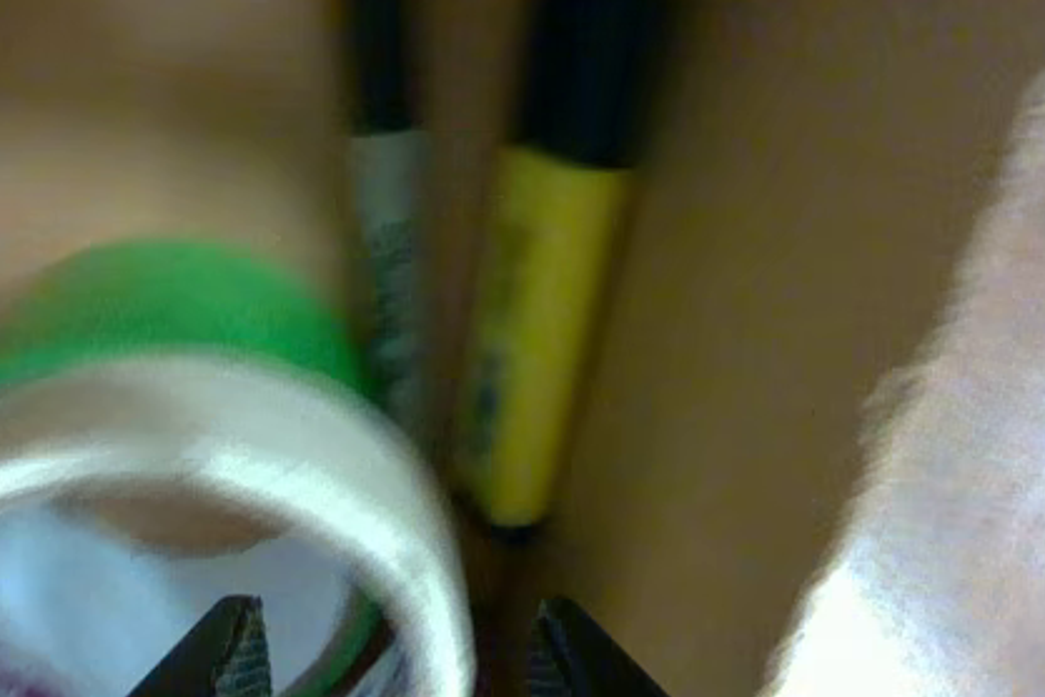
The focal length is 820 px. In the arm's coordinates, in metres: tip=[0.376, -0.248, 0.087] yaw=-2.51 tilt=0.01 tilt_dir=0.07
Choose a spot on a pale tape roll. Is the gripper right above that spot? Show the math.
Pale tape roll: at (156, 432)
Spot straight below the gripper: (408, 549)
Gap right in the picture ≈ -0.033 m
Gap up in the picture ≈ 0.016 m
Picture right, in the arm's axes = (cos(yaw), sin(yaw)) = (cos(-2.51), sin(-2.51)) = (-0.807, -0.590)
Picture up, in the arm's axes = (-sin(yaw), cos(yaw)) = (0.590, -0.807)
Move = gap right × picture right + gap up × picture up = -0.033 × (-0.807, -0.590) + 0.016 × (0.590, -0.807) = (0.036, 0.007) m
Target = tip + move = (0.376, -0.248) + (0.036, 0.007) = (0.412, -0.241) m
Length of the move = √(0.036² + 0.007²) = 0.037 m
Lined up (within 0.02 m)? 0.037 ≥ 0.02, so no
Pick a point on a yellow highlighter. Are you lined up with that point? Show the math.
Yellow highlighter: at (597, 13)
Spot straight below the gripper: (408, 549)
Gap right in the picture ≈ 0.029 m
Gap up in the picture ≈ 0.064 m
Picture right, in the arm's axes = (cos(yaw), sin(yaw)) = (cos(-2.51), sin(-2.51)) = (-0.807, -0.590)
Picture up, in the arm's axes = (-sin(yaw), cos(yaw)) = (0.590, -0.807)
Move = gap right × picture right + gap up × picture up = 0.029 × (-0.807, -0.590) + 0.064 × (0.590, -0.807) = (0.014, -0.069) m
Target = tip + move = (0.376, -0.248) + (0.014, -0.069) = (0.390, -0.317) m
Length of the move = √(0.014² + (-0.069)²) = 0.070 m
Lined up (within 0.02 m)? 0.070 ≥ 0.02, so no
